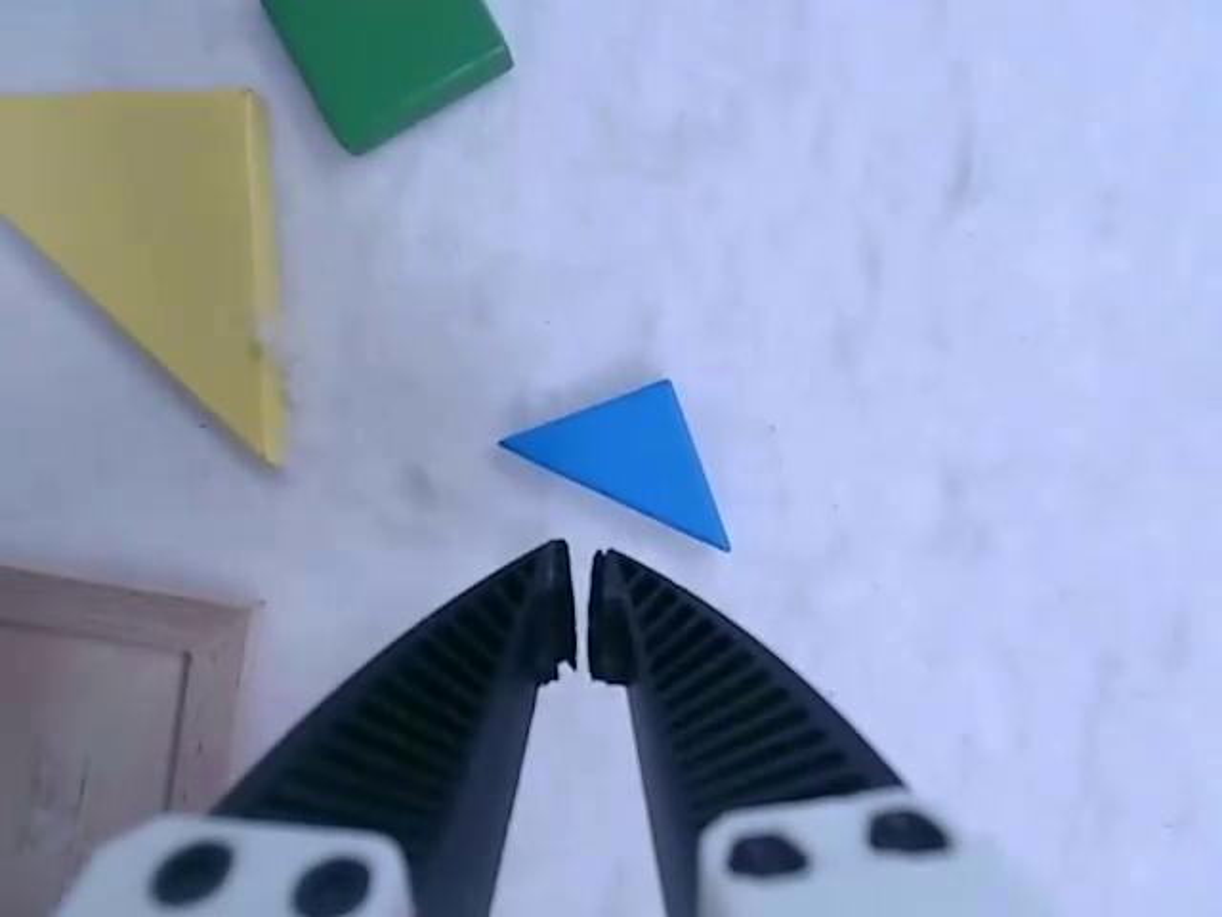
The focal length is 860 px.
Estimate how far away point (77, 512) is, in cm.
16.9
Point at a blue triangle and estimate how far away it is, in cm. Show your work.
Location: (625, 447)
Edge pixels: (613, 499), (669, 380)
Span in the image = √((669 - 613)² + (499 - 380)²) = 132 px
Real span ≈ 2.5 cm
Depth = focal length · real span / span in the image = 860 · 2.5 / 132 = 16.3 cm
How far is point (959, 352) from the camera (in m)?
0.167
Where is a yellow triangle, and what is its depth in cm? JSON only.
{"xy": [138, 190], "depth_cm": 16.2}
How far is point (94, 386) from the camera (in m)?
0.168
